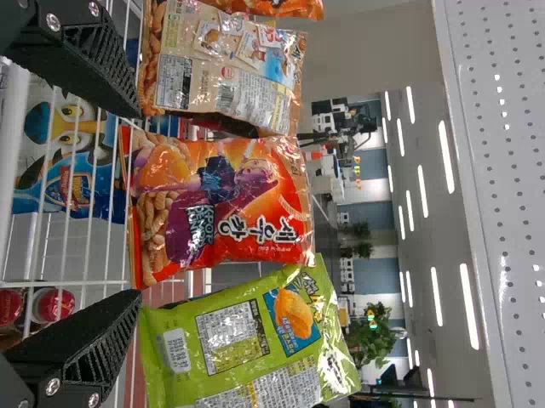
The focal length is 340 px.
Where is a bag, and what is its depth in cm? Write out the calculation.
Position in the image: (260, 343)
Edges: (146, 381), (338, 323)
Size in pixels = √((338 - 146)² + (381 - 323)²) = 201 px
Physical size ≈ 22.0 cm
Distance from the camera = focal length · physical size / size in pixels = 340 · 22.0 / 201 = 37.2 cm
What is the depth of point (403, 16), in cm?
172.5
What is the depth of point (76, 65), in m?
0.113
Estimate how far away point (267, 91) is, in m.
0.418
